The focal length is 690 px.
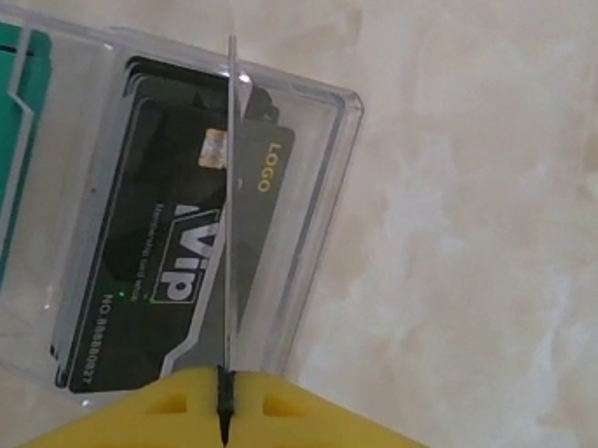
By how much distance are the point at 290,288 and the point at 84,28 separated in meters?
0.120

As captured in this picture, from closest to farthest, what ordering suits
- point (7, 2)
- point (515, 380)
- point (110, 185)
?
point (110, 185) → point (515, 380) → point (7, 2)

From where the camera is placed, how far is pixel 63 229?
8.55 inches

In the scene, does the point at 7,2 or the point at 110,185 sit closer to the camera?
the point at 110,185

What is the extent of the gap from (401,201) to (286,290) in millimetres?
47

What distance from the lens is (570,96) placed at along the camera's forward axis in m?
0.187

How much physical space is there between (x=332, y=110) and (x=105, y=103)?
0.068m

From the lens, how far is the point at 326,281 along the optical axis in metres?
0.217

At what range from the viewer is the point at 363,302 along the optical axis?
0.213 metres

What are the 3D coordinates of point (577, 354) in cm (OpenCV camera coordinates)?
(7.3, 3.4, 19.3)

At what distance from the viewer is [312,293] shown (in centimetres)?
21.9

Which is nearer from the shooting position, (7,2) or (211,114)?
(211,114)

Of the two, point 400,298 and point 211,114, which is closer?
point 211,114

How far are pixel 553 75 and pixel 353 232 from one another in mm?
71

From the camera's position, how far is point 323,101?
211 millimetres

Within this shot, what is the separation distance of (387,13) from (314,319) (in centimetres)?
9.6

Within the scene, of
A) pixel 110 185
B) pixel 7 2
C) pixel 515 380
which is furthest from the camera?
pixel 7 2

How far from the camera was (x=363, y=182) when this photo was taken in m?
0.210

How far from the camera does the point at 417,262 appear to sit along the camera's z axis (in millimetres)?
206

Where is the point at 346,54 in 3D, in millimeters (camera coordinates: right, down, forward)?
(14, -51, 208)

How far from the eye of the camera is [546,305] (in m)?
0.195

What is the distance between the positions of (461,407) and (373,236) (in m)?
0.054

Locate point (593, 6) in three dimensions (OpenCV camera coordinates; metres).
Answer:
(0.077, -0.057, 0.183)
